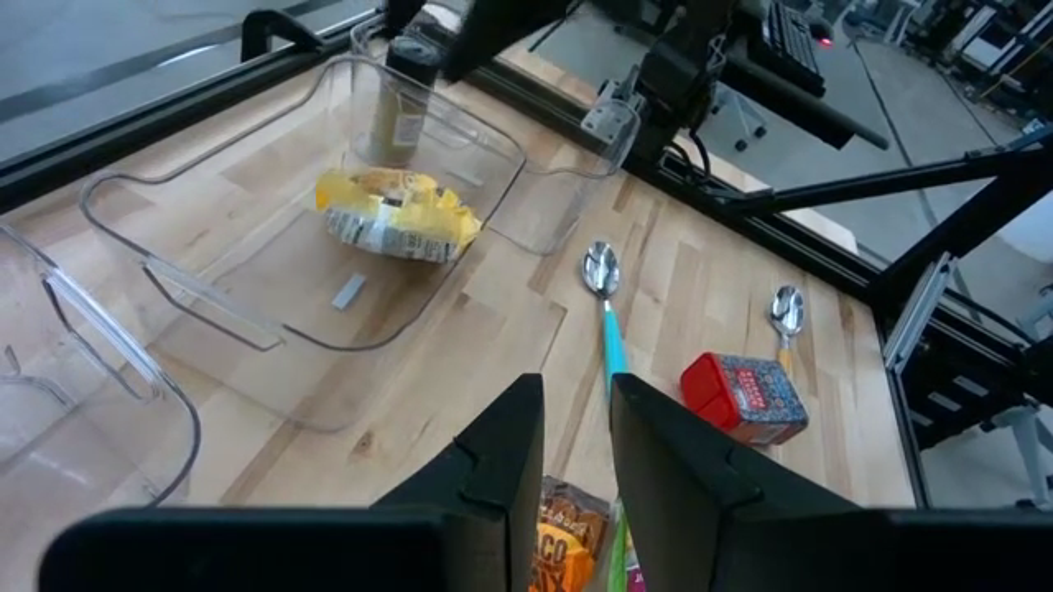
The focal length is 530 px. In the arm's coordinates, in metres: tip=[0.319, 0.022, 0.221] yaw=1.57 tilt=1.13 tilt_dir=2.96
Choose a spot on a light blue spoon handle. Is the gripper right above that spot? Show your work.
Light blue spoon handle: at (612, 336)
Spot straight below the gripper: below the image
Gap right in the image ≈ 0.148 m
Gap up in the image ≈ 0.230 m
Image right, in the arm's axes = (cos(yaw), sin(yaw)) = (cos(1.57), sin(1.57)) = (0.001, 1.000)
Image up, in the arm's axes = (-sin(yaw), cos(yaw)) = (-1.000, 0.001)
Move = gap right × image right + gap up × image up = 0.148 × (0.001, 1.000) + 0.230 × (-1.000, 0.001) = (-0.230, 0.148) m
New position = tip + move = (0.319, 0.022) + (-0.230, 0.148) = (0.089, 0.170) m
Distance to move = √((-0.230)² + 0.148²) = 0.274 m
Lined up (within 0.02 m)? 0.274 ≥ 0.02, so no
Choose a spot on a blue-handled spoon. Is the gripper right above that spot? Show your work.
Blue-handled spoon: at (601, 272)
Spot straight below the gripper: below the image
Gap right in the image ≈ 0.145 m
Gap up in the image ≈ 0.308 m
Image right, in the arm's axes = (cos(yaw), sin(yaw)) = (cos(1.57), sin(1.57)) = (0.001, 1.000)
Image up, in the arm's axes = (-sin(yaw), cos(yaw)) = (-1.000, 0.001)
Move = gap right × image right + gap up × image up = 0.145 × (0.001, 1.000) + 0.308 × (-1.000, 0.001) = (-0.308, 0.145) m
New position = tip + move = (0.319, 0.022) + (-0.308, 0.145) = (0.011, 0.167) m
Distance to move = √((-0.308)² + 0.145²) = 0.340 m
Lined up (within 0.02 m)? 0.340 ≥ 0.02, so no
